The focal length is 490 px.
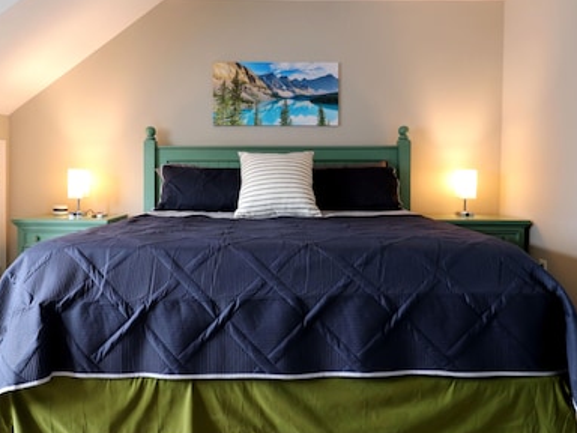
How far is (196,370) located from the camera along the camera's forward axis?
1.59m

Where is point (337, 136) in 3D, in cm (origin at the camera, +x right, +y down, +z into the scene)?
(37, -61, 370)

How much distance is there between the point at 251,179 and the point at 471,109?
1.83m

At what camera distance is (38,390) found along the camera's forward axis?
1.59 meters

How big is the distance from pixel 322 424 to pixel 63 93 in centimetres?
310

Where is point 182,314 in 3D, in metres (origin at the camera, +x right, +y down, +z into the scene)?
(-0.34, 0.32, 1.59)

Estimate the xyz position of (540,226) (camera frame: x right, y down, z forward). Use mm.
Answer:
(1638, 61, 3243)

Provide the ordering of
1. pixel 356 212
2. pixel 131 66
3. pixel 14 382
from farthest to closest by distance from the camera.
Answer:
pixel 131 66 → pixel 356 212 → pixel 14 382

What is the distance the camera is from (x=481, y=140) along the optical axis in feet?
12.2

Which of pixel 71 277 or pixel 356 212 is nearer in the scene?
pixel 71 277

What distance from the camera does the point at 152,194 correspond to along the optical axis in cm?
358

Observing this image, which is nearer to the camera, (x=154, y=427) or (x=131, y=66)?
(x=154, y=427)

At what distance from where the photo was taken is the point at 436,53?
3.68 m

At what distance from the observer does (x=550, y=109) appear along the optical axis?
3093 mm

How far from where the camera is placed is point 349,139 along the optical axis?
370 centimetres

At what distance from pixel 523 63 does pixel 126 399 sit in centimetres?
327

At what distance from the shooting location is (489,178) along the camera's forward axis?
12.3 ft

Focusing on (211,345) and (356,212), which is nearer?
(211,345)

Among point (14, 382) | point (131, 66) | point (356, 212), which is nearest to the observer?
point (14, 382)

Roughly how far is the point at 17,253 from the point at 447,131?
3.32 m

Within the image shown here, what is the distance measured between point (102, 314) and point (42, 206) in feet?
7.97

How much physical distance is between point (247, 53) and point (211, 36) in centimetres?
30

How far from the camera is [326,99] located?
366 cm
